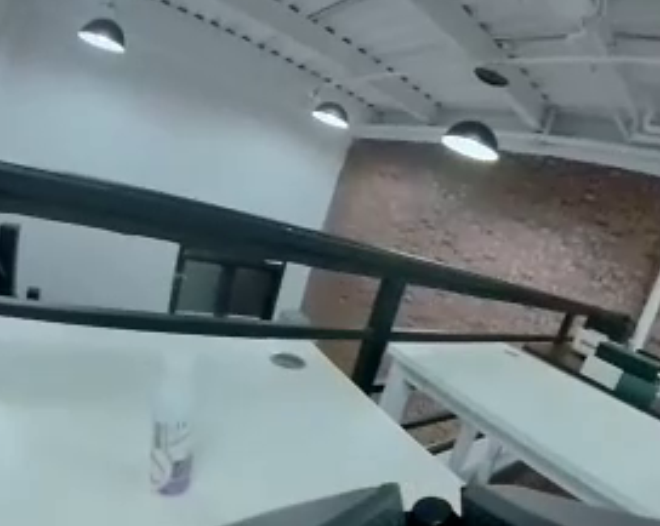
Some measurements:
Operator: Please tell me the depth of the spot at (x=406, y=18) as seen from the camera. (in feet) Round it. Reply in plain English.
Robot: Approximately 11 ft.
Operator: i need the depth for the spot at (x=389, y=207)
(in feet) Round it. Reply in plain English.
Robot: That's 19 ft.
Operator: Is the spot at (x=357, y=418) at a shallower depth than the spot at (x=530, y=410)? True or false?
Robot: True
Operator: In terms of depth, which comes first from the camera: the spot at (x=532, y=170) or the spot at (x=107, y=187)? Reply in plain English.
Robot: The spot at (x=107, y=187) sits closer.
